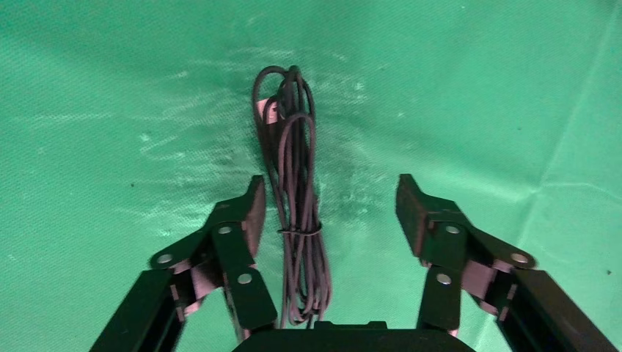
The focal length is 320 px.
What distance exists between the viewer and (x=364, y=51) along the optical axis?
6.34 inches

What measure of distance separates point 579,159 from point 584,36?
0.076 m

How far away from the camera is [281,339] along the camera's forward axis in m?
0.069

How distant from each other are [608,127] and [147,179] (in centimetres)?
27.8

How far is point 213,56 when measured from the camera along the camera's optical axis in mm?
147

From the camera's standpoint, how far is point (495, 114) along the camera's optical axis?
18.6cm

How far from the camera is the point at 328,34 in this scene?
0.510 feet

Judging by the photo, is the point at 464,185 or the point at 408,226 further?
the point at 464,185

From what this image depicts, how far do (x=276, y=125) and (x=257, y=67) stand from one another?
0.029 m

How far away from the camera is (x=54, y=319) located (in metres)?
0.158

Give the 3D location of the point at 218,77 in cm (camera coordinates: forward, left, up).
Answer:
(14.9, 4.4, 4.8)

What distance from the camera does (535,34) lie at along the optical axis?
179mm

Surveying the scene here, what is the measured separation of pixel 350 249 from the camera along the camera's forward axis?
186 millimetres

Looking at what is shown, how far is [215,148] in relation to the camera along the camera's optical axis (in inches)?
6.15

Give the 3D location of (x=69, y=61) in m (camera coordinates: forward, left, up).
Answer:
(0.135, 0.104, 0.050)

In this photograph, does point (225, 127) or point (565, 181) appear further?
point (565, 181)

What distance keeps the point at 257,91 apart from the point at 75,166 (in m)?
0.090

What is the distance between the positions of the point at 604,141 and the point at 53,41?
12.21 inches

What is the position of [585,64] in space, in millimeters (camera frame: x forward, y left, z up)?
(191, -164, 70)

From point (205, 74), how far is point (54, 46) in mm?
60

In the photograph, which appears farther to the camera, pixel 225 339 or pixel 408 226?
pixel 225 339
